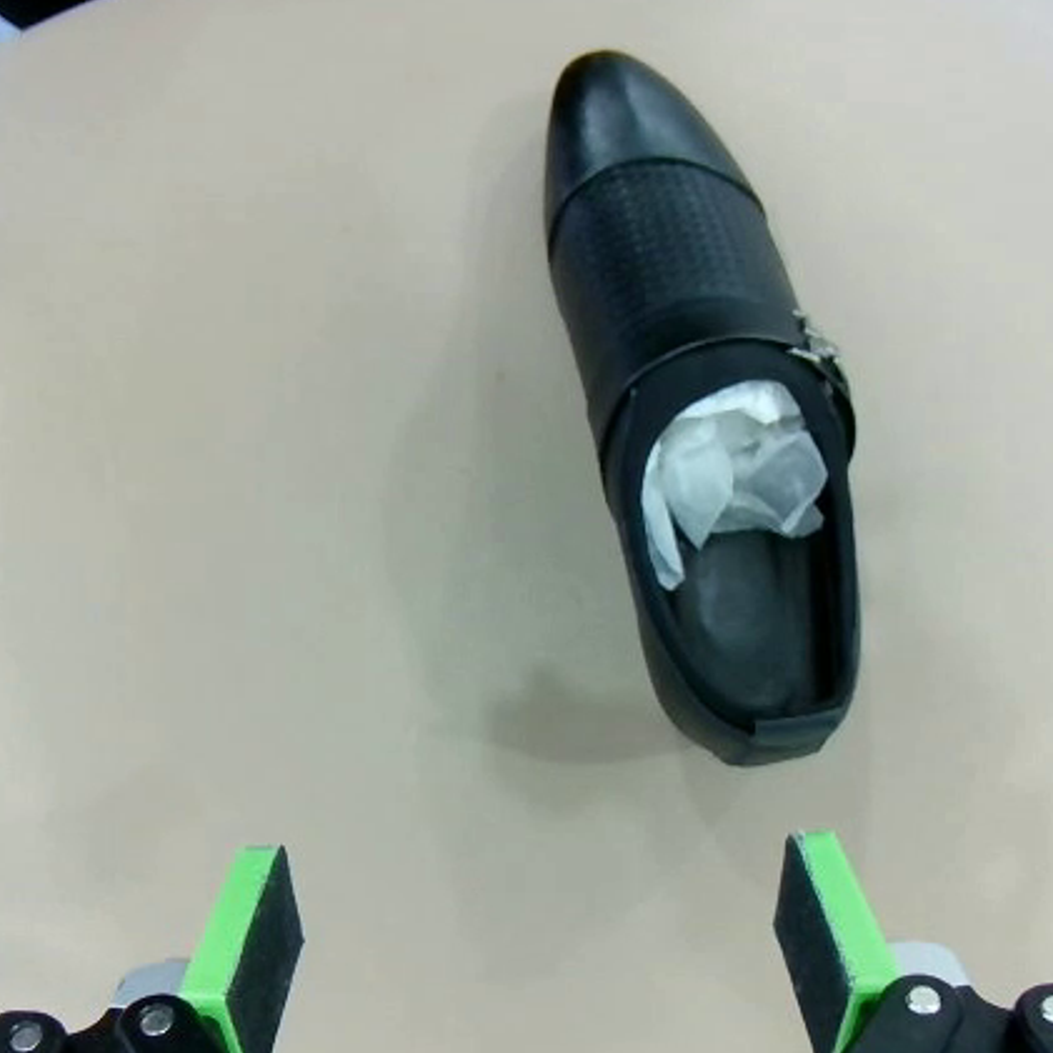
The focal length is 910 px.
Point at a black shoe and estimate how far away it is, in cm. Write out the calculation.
Location: (679, 306)
Opposite edges: (595, 429), (837, 370)
Apparent size = sqrt((837 - 595)^2 + (429 - 370)^2) = 249 px
True size: about 7.8 cm
Distance from the camera = focal length * true size / apparent size = 910 * 7.8 / 249 = 28.5 cm
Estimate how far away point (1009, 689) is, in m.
0.335
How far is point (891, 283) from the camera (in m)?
0.337
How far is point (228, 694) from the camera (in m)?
0.357
